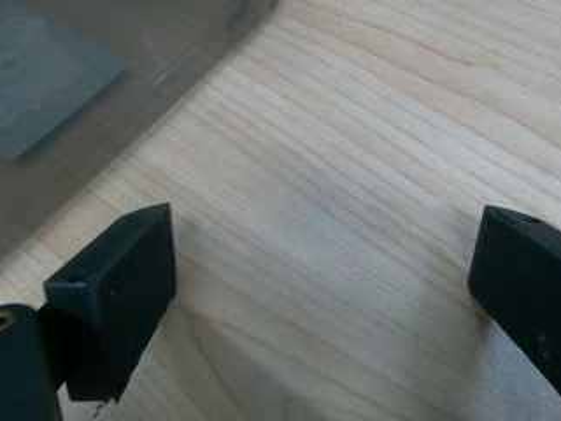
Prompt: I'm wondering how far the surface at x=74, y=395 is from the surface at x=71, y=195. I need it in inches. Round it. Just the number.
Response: 3

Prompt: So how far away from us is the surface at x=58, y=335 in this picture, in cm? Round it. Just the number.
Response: 6

